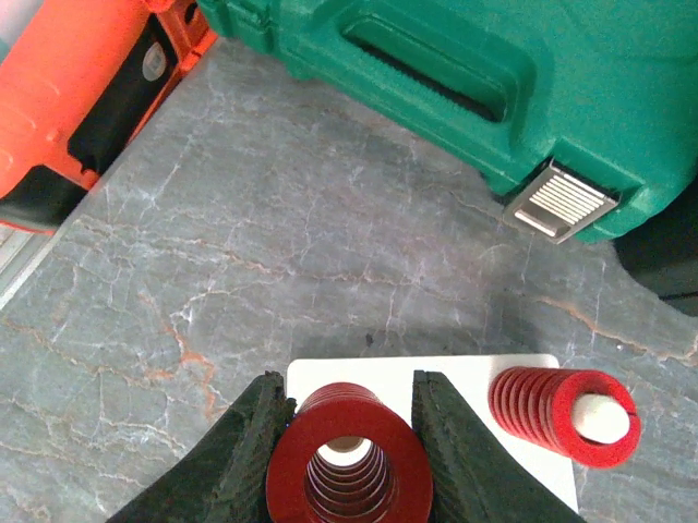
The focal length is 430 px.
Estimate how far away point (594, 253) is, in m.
0.218
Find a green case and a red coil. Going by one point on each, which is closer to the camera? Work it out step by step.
Green case: at (515, 84), depth ≈ 19.2 cm
Red coil: at (531, 400), depth ≈ 14.9 cm
Comparison: 14.9 < 19.2
Answer: red coil
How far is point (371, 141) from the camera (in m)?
0.223
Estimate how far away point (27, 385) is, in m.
0.187
